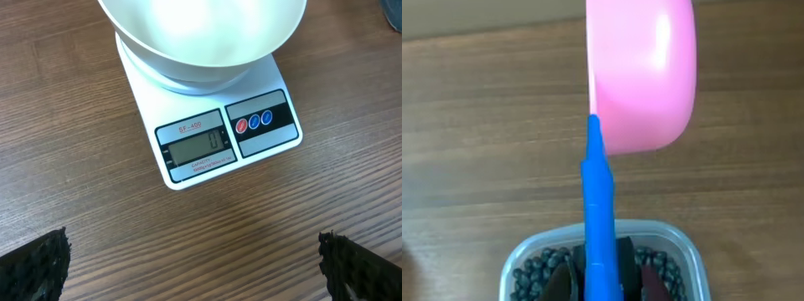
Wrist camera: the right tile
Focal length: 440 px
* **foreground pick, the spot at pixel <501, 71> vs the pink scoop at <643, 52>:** The pink scoop at <643, 52>
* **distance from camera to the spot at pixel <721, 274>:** 406mm
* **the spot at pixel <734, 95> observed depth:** 484mm
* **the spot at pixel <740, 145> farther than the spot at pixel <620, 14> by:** 332mm
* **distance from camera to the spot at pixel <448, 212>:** 455mm
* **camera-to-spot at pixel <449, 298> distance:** 419mm
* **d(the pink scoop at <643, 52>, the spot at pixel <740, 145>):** 359mm
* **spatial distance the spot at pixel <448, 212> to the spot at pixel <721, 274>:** 277mm
